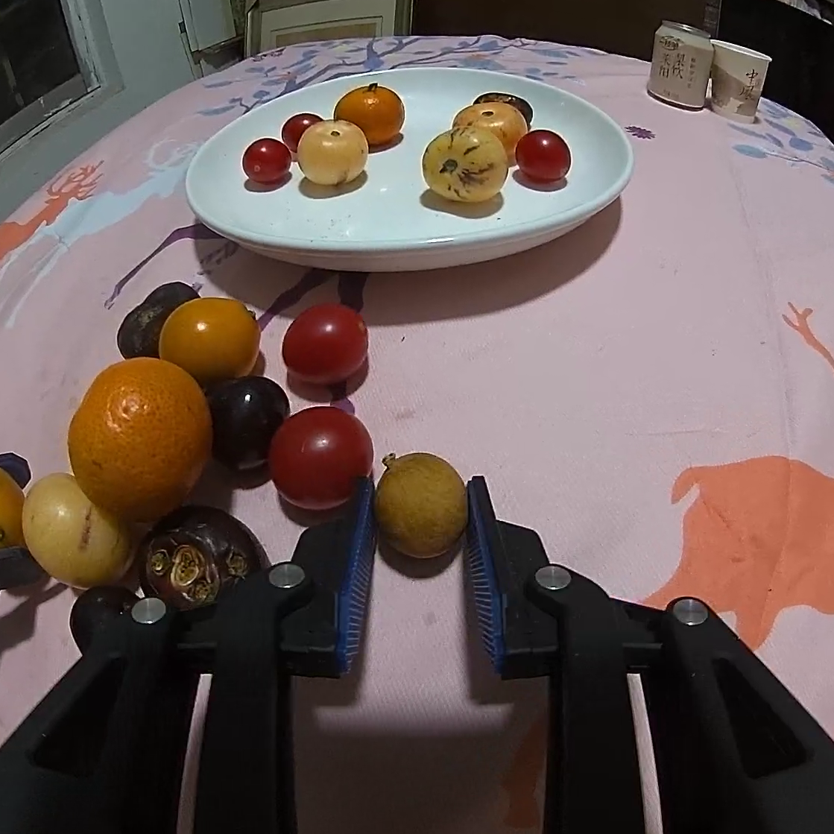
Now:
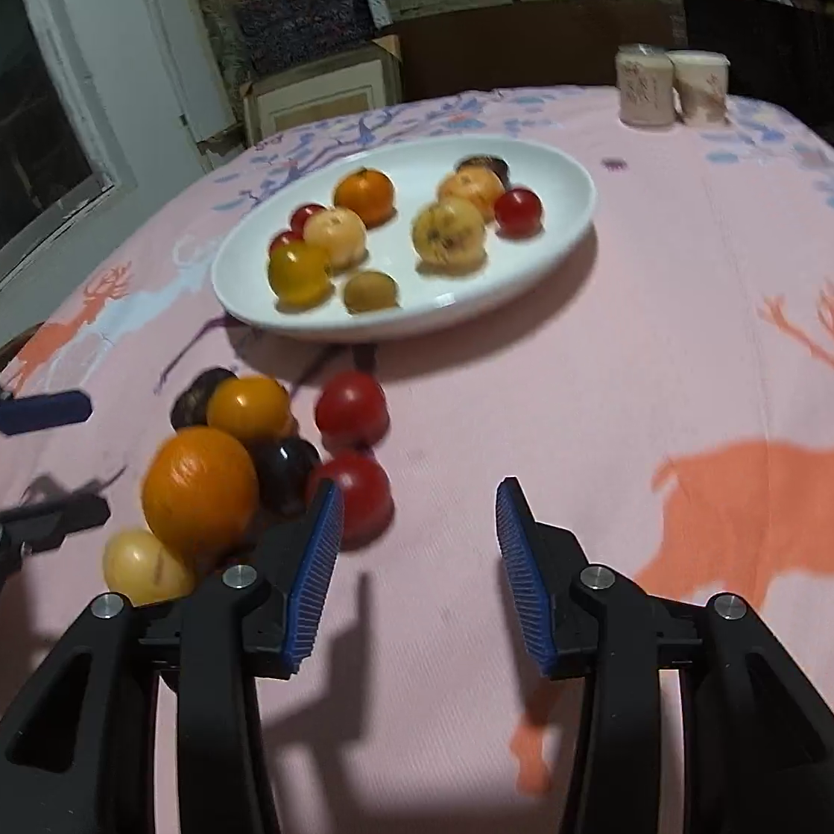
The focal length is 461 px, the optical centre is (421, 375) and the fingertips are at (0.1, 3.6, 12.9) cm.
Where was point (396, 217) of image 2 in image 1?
[400, 143]
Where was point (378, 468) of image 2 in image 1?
[359, 426]
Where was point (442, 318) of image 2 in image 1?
[446, 258]
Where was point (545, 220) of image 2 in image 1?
[570, 172]
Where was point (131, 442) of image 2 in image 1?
[72, 361]
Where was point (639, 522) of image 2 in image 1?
[656, 532]
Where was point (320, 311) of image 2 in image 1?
[305, 230]
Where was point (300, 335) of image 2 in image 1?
[279, 254]
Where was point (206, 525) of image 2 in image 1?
[145, 483]
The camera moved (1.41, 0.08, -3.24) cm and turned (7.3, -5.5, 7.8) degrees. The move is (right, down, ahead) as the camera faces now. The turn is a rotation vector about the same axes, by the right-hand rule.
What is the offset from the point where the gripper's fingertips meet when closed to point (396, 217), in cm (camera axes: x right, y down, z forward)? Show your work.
In image 1: (400, 143)
Lens distortion: too large to triangulate
Depth ≈ 33.0 cm
Right of the camera ≈ -1.9 cm
Down from the camera ≈ -11.8 cm
Offset = (right, down, depth) - fingertips = (-1.9, -11.8, 33.0) - (0.1, 3.6, 12.9) = (-2.0, -15.4, 20.1) cm
If I closed now, would that point be between the fingertips? no
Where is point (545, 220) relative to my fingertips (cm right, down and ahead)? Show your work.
In image 1: (570, 172)
Lens distortion: large, but it has little effect on this depth
Without the rotation = (570, 172) rotated by (-7.3, 5.5, -7.8) degrees = (587, 213)
Shift in x = 587 - 545 = 42 px
Pixels from centre = 587 - 421 = 166 px
Depth = (focal length · move right - pixels from centre · move ahead) / shift = (461 · 1.41 - 166 · (-3.24)) / 42 = (650.01 - (-537.84)) / 42 = 1187.85 / 42 = 28.3 cm
Right of the camera ≈ 8.2 cm
Down from the camera ≈ -10.2 cm
Offset = (right, down, depth) - fingertips = (8.2, -10.2, 28.3) - (0.1, 3.6, 12.9) = (8.1, -13.8, 15.4) cm
If I closed now, would that point be between the fingertips? no
